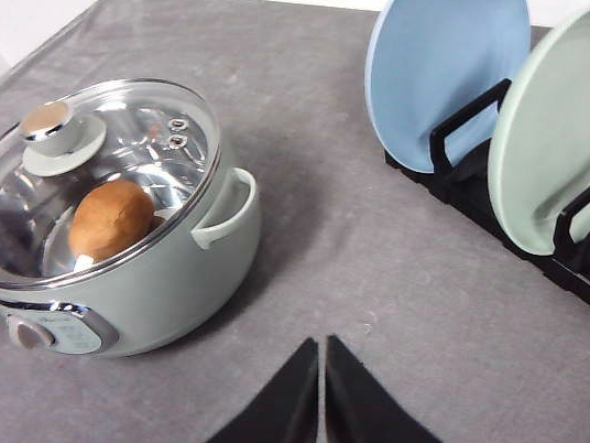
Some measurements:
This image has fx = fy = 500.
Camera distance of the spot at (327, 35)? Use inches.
~29.7 inches
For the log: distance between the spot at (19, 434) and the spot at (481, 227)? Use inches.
~18.3 inches
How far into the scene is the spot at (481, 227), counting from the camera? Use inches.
~18.8 inches
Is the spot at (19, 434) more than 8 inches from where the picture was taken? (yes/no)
yes
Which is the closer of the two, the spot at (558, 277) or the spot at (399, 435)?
the spot at (399, 435)
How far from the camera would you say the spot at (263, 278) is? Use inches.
~19.6 inches
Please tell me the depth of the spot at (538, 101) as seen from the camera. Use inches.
~14.3 inches
